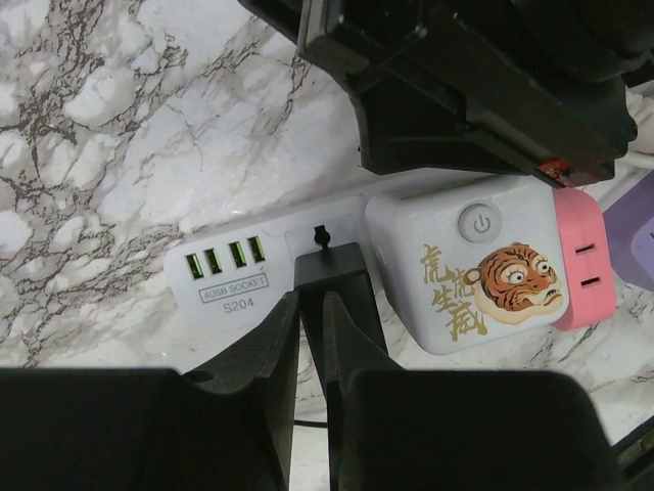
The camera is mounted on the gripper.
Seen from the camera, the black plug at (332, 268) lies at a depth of 160 millimetres.
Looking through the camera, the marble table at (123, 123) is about 205 millimetres away.
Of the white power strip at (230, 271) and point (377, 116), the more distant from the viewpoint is the white power strip at (230, 271).
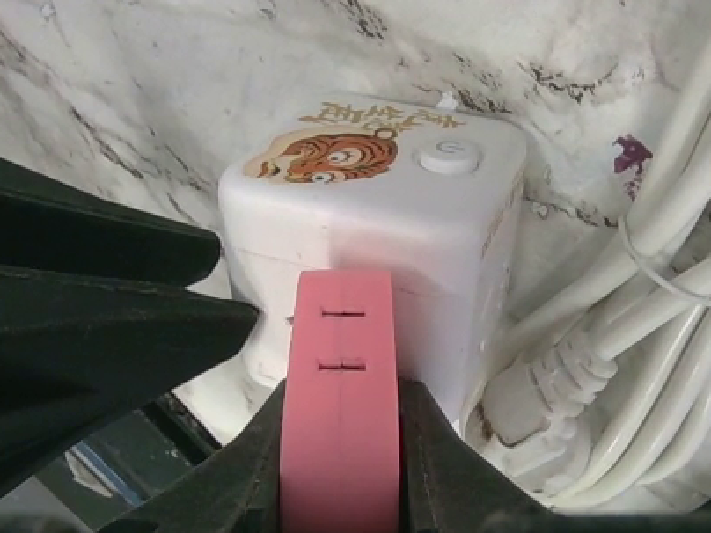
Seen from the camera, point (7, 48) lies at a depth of 225 millimetres.
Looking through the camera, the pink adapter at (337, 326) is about 121 millimetres away.
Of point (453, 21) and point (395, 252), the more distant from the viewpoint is point (453, 21).
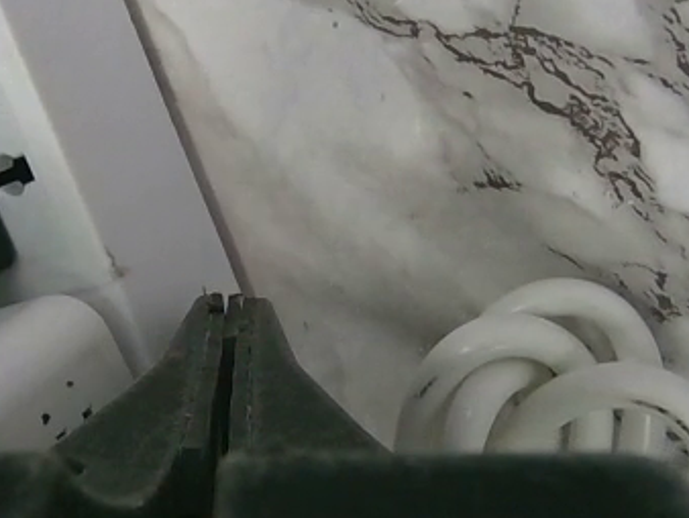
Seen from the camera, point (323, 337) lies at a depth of 168 millimetres.
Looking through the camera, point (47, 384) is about 125 millimetres away.
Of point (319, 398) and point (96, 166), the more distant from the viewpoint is point (96, 166).
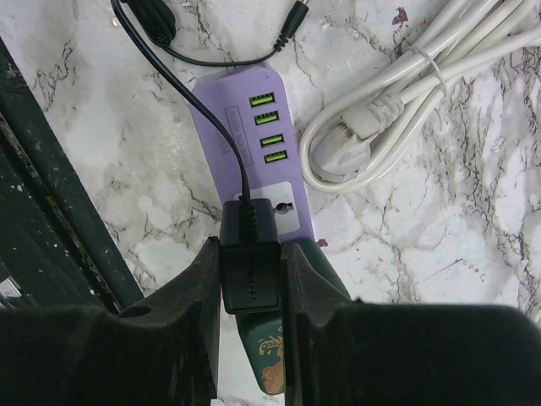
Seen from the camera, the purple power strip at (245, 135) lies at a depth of 174 millimetres.
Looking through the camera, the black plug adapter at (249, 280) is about 135 millimetres away.
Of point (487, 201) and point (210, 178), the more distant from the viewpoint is point (487, 201).
